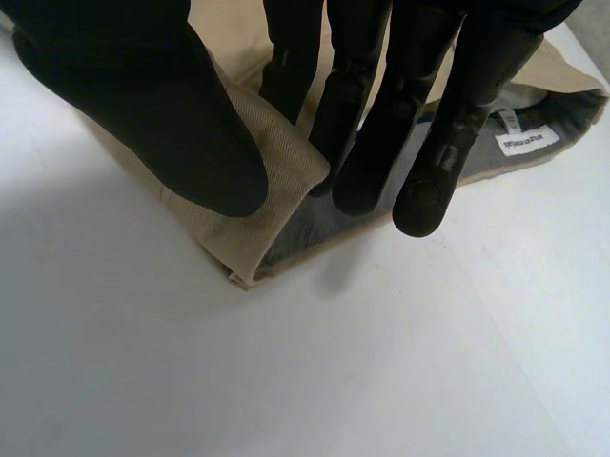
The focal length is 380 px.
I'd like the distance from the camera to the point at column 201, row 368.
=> 12.3 cm
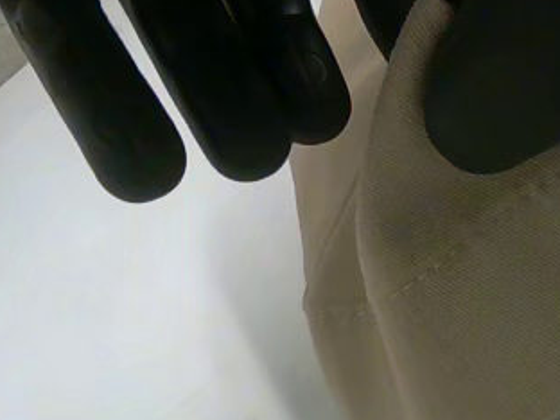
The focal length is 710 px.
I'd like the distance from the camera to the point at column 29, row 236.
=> 41.1 cm
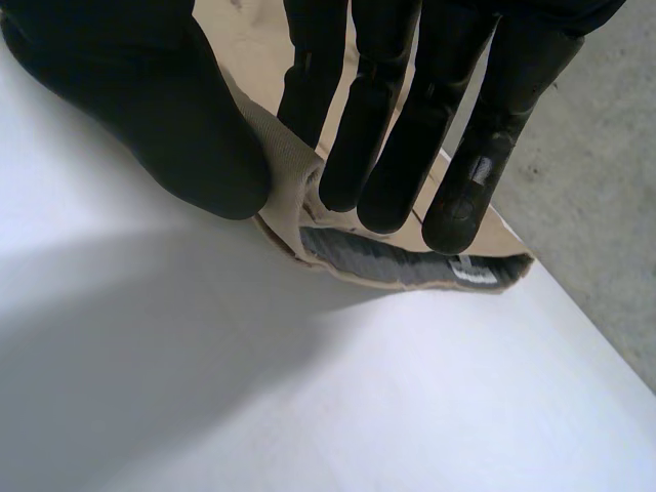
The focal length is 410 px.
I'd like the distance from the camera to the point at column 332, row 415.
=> 17.3 cm
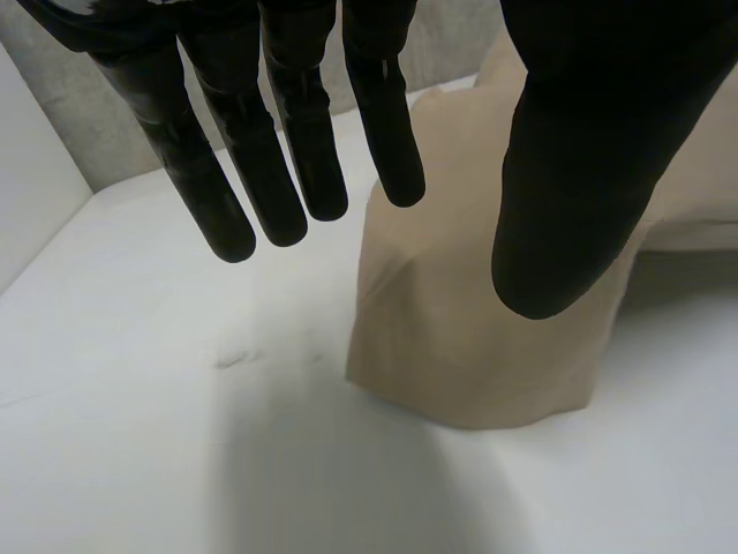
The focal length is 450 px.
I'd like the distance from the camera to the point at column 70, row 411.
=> 25.6 cm
